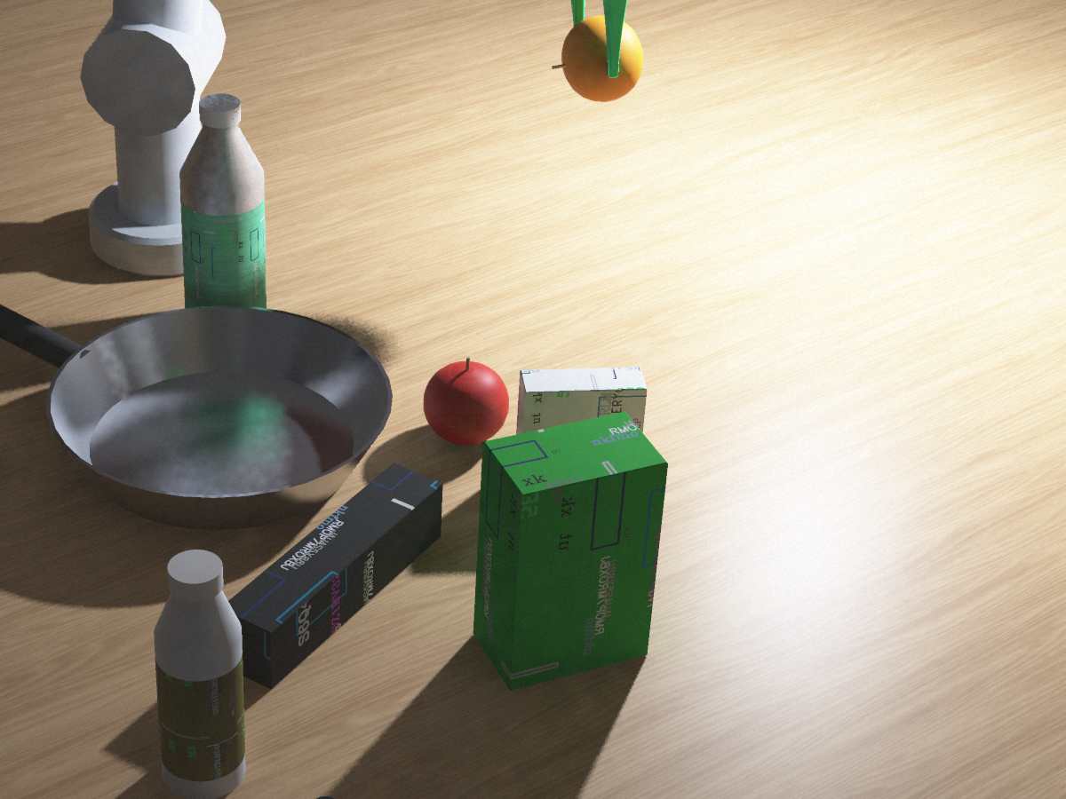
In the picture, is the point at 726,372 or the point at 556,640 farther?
the point at 726,372

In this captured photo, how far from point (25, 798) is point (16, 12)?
1.095 m

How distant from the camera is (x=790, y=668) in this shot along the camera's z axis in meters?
1.370

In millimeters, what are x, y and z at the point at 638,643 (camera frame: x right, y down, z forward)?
(67, 154, 1363)

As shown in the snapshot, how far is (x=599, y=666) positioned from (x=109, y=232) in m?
0.599

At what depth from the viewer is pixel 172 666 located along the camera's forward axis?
119.3 centimetres

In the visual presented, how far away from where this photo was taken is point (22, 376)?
5.237 feet

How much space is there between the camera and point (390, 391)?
5.005ft

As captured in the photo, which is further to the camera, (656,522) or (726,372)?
(726,372)

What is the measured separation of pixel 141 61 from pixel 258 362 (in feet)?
0.804

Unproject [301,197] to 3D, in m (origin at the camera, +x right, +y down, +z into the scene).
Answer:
(-0.198, -0.173, 1.845)

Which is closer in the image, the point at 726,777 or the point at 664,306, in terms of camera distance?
the point at 726,777

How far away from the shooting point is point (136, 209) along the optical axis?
5.637ft

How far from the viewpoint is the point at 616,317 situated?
1.711m

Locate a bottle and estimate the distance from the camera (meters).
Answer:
[199,681], 1.195 meters

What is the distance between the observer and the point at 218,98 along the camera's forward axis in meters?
1.571

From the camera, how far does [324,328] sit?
5.226 feet

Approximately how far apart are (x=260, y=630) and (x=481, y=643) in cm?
14.8
